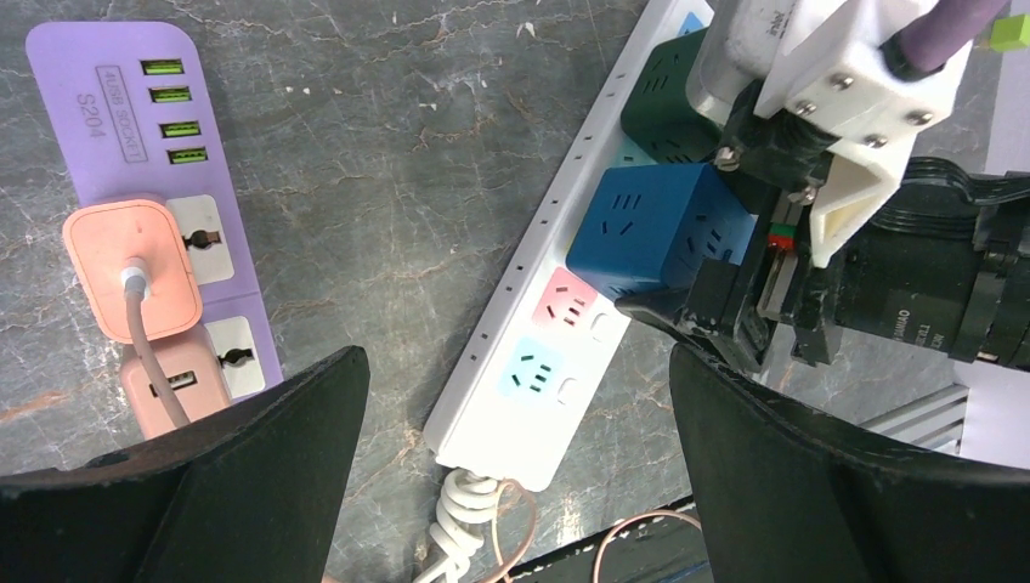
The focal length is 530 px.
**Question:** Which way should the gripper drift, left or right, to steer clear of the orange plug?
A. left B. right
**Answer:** B

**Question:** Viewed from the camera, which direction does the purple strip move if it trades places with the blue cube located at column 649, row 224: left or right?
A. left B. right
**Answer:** B

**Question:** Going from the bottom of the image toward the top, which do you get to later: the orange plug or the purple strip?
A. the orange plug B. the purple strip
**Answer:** B

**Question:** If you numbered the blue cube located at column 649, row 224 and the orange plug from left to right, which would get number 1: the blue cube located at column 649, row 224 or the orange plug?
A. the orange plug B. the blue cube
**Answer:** A

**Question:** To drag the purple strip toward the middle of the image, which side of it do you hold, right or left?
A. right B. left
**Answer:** A

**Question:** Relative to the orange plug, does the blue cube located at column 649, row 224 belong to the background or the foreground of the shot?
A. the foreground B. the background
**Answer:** B

